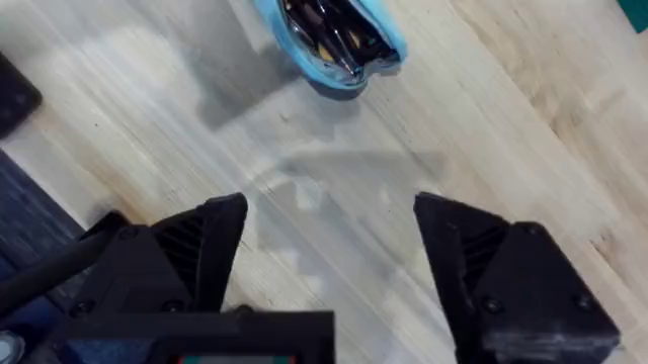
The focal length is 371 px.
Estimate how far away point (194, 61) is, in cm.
38.3
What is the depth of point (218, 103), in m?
0.39
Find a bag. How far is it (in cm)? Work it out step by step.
Location: (329, 42)
Endpoints: (281, 49), (406, 49)
Span in pixels = 406 - 281 = 125 px
Real span: about 10.9 cm
Distance from the camera = focal length * real span / span in pixels = 371 * 10.9 / 125 = 32.4 cm
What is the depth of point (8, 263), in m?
1.23
